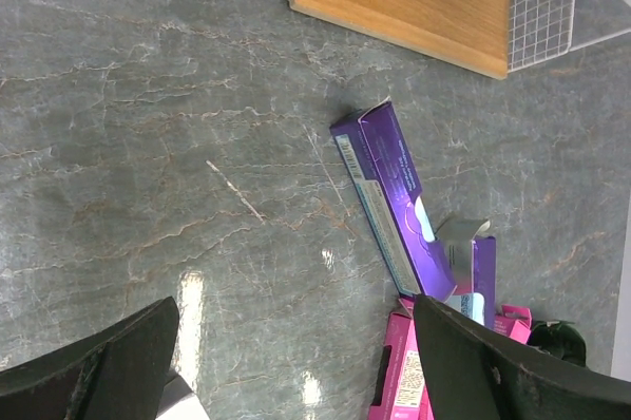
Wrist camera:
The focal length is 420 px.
The pink box at x=393, y=412 lies to the gripper's right.
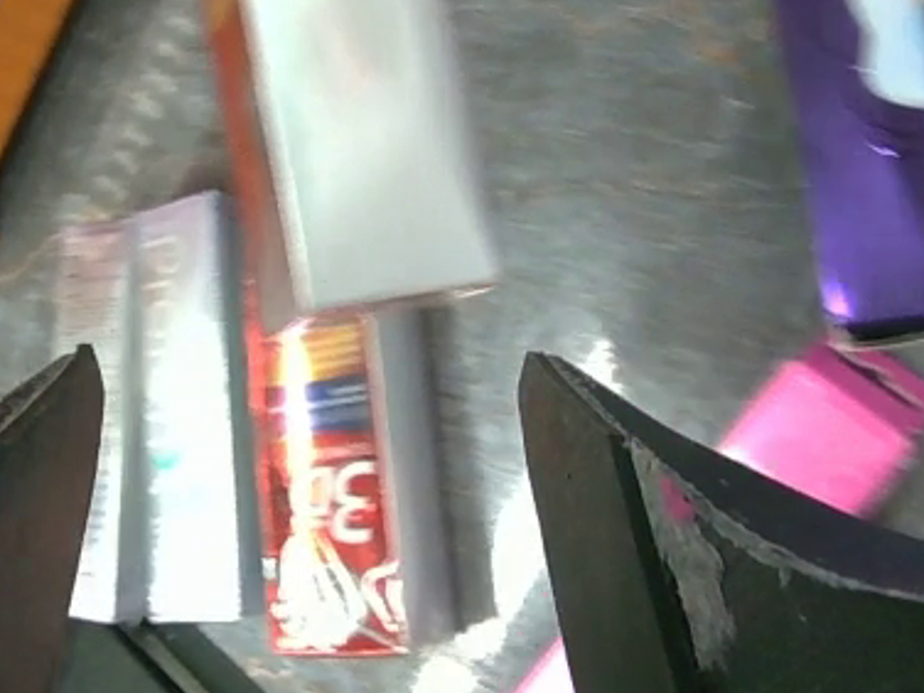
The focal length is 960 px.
The purple box at x=893, y=158 lies to the gripper's right.
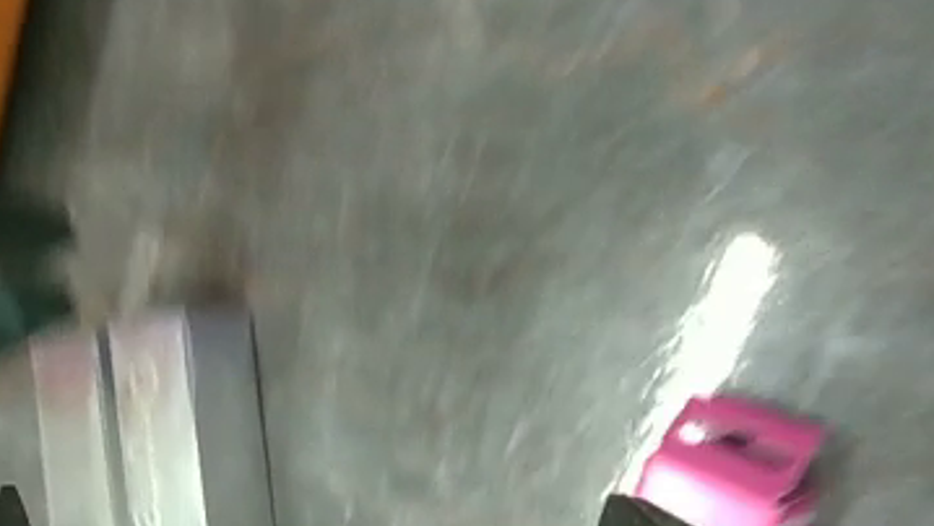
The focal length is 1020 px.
The silver-grey box at x=149, y=402 lies to the gripper's left.
